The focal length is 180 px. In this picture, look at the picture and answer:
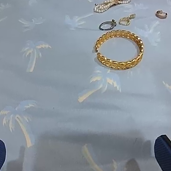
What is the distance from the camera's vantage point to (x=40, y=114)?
0.170 meters

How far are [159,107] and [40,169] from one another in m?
0.119

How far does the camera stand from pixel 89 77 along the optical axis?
7.50 inches

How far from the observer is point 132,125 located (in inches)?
5.95

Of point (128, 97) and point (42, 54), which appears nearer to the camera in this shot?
point (128, 97)

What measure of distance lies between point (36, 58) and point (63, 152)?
0.124m

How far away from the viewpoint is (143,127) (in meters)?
0.149

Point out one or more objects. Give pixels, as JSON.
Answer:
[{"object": "gold bangle", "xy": [119, 50]}, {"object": "pearl bracelet", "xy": [112, 2]}]

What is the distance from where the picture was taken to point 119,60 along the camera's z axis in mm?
199

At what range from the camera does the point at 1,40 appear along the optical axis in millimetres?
258

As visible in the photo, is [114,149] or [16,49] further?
[16,49]

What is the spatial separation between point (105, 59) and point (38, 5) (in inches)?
7.79

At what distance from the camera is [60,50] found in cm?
22.3

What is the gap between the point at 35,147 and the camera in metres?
0.150

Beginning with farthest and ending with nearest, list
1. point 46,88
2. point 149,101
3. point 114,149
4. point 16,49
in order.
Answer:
point 16,49 > point 46,88 > point 149,101 > point 114,149

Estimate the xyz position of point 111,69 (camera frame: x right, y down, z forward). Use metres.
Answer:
(0.028, -0.016, 0.193)

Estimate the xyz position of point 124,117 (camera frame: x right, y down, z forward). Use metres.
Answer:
(0.034, 0.028, 0.157)

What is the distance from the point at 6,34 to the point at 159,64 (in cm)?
23.2
